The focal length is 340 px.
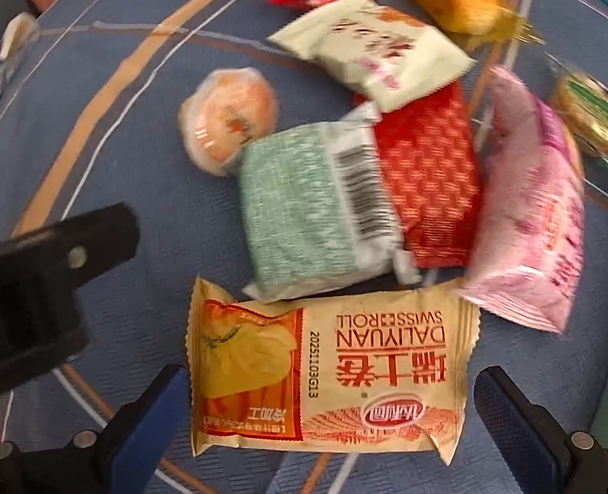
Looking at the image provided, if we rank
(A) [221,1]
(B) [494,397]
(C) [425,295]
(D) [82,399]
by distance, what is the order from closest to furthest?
1. (B) [494,397]
2. (C) [425,295]
3. (D) [82,399]
4. (A) [221,1]

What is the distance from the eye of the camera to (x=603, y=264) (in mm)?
115

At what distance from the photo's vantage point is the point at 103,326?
143mm

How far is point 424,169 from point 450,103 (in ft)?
0.134

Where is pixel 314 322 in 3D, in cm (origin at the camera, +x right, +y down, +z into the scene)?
(0.3, 2.4, 10.4)

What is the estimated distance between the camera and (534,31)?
16.2cm

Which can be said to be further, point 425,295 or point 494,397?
point 425,295

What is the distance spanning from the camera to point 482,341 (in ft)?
0.384

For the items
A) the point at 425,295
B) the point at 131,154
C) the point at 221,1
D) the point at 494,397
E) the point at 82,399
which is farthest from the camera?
the point at 221,1

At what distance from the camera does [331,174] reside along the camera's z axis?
114 mm

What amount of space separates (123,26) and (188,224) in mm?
233

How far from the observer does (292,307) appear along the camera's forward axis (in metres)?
0.111

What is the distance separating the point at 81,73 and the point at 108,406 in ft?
0.842

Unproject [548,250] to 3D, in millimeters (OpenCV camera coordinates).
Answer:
(76, 0, 87)

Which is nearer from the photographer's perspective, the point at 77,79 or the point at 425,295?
the point at 425,295

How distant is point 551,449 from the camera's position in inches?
2.07

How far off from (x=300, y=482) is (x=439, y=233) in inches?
4.47

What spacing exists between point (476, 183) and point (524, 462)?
109mm

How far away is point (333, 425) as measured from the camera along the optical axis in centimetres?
8.9

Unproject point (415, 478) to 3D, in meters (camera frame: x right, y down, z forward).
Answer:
(0.041, 0.089, 0.104)

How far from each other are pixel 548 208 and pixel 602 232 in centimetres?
7.6

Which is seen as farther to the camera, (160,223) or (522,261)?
(160,223)

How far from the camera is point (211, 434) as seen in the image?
0.321 ft
